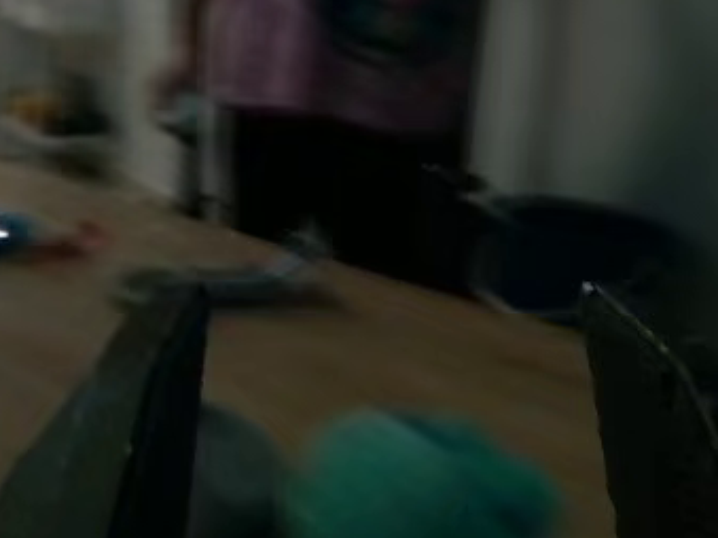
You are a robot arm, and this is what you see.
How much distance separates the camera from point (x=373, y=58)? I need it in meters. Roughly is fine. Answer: Approximately 1.08 meters.
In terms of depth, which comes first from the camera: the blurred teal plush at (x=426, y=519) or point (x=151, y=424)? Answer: Point (x=151, y=424).
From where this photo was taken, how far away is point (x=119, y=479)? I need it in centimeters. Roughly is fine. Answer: Approximately 7 centimeters.
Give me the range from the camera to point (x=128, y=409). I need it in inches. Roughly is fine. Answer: Approximately 3 inches.
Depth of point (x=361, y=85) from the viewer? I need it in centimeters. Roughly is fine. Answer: Approximately 109 centimeters.
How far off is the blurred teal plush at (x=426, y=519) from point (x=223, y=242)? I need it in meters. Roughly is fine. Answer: Approximately 0.42 meters.
